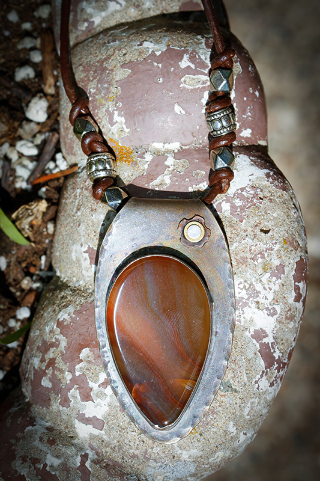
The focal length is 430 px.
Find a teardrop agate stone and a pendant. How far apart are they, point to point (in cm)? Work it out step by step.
Teardrop agate stone: pixel (158, 333), depth ≈ 9.3 cm
Pendant: pixel (164, 313), depth ≈ 9.3 cm
Difference in the image plane ≈ 0.5 cm
Depth difference = 9.3 - 9.3 = 0.0 cm
Distance = sqrt(difference in the image plane^2 + depth difference^2) = sqrt(0.5^2 + 0.0^2) = 0.5 cm
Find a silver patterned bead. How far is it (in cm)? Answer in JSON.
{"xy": [101, 166], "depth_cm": 9.9}
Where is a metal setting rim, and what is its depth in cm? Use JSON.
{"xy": [212, 278], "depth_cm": 9.4}
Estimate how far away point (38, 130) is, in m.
0.13
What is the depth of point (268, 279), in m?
0.10
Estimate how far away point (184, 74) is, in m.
0.10
